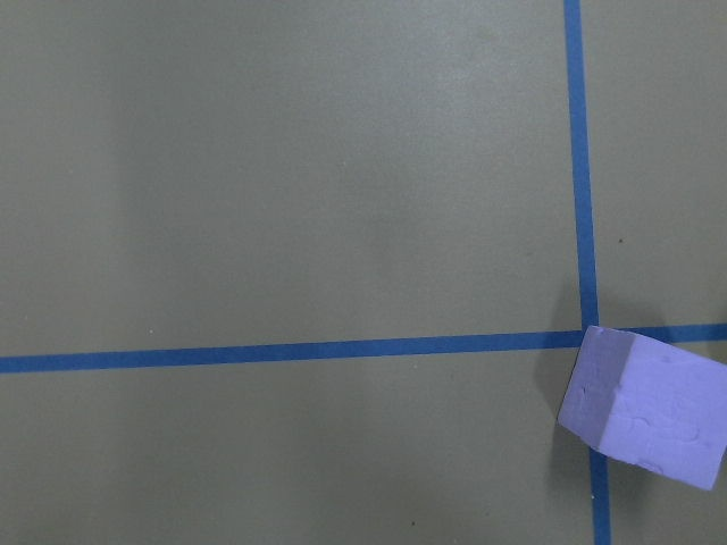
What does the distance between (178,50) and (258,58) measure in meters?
0.050

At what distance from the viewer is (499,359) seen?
1.023 ft

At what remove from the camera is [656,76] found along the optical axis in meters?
0.317

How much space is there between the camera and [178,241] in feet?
1.047

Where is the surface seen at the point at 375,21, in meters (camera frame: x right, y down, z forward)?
(0.007, -0.154, 0.322)

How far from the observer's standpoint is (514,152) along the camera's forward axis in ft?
1.040

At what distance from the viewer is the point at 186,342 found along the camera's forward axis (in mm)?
316

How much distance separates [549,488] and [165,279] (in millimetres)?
261

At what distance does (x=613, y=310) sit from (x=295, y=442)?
20.5 centimetres

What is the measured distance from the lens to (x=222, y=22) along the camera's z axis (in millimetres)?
324

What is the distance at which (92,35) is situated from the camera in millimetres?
325

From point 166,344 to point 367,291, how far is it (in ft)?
0.412

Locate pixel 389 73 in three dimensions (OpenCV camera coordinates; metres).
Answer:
(0.015, -0.121, 0.320)

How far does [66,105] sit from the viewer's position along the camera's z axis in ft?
1.062

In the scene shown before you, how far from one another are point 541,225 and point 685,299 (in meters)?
0.096

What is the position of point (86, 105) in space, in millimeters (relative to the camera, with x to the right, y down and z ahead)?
(-171, -103, 323)

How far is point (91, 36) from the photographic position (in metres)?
0.325

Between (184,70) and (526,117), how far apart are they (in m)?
0.211
